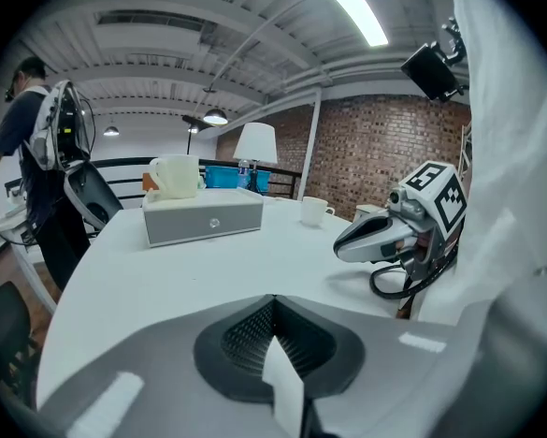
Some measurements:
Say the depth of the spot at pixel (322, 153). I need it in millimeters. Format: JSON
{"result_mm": 2273}
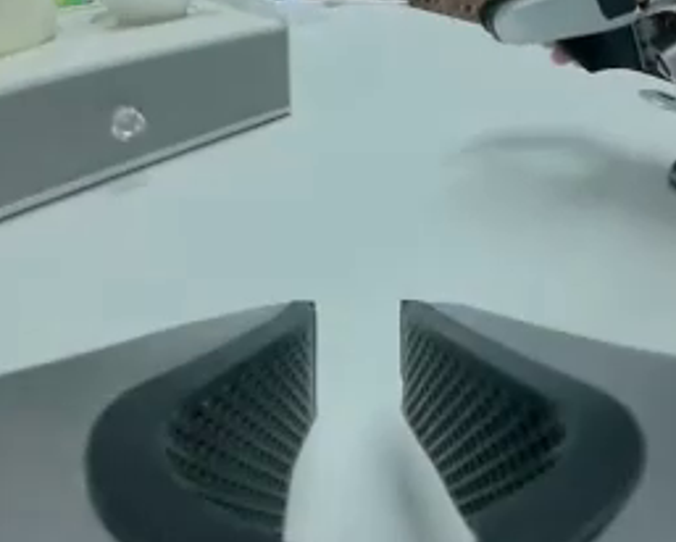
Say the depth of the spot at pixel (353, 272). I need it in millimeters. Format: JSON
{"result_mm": 179}
